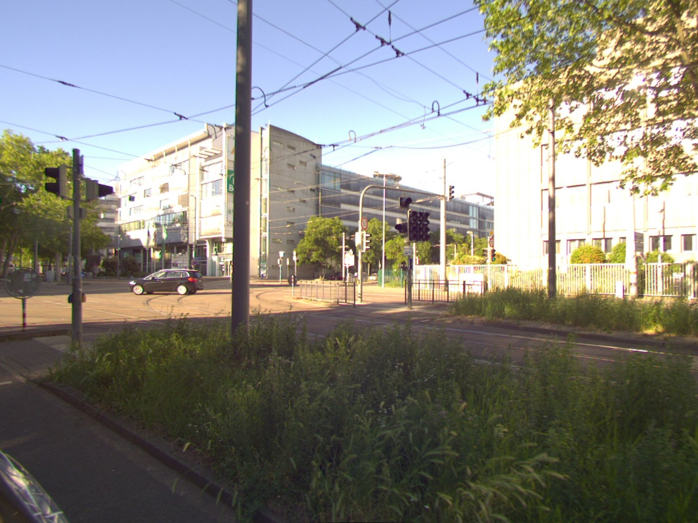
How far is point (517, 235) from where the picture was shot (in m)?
46.7

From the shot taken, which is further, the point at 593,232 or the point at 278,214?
the point at 278,214

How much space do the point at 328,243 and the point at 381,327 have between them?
60385mm

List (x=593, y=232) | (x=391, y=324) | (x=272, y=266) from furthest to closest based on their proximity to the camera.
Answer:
(x=272, y=266) → (x=593, y=232) → (x=391, y=324)

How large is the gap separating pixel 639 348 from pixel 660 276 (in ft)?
64.6

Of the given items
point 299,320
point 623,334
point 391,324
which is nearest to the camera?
point 623,334

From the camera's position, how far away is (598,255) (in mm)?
29944

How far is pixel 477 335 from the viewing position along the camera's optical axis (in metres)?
10.2

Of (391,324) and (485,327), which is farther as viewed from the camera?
(391,324)

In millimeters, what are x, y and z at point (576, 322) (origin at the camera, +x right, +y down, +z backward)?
(5774, 1503, -10858)

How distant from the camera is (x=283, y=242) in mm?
74473

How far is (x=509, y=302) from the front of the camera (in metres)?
12.8

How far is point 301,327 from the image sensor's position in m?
11.6

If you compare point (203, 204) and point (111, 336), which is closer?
point (111, 336)

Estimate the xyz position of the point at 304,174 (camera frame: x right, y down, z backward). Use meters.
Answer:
(-8.02, -15.40, -79.53)

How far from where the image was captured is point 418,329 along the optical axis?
1127 cm

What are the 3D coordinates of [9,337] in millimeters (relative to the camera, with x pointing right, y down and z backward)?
(-7004, 1534, -9242)

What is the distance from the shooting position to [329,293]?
62.2 feet

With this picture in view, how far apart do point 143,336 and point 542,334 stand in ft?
30.3

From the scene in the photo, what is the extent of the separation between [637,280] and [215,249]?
222ft

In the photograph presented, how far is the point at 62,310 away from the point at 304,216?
63262mm

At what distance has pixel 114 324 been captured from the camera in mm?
12195

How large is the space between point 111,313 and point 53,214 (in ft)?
161
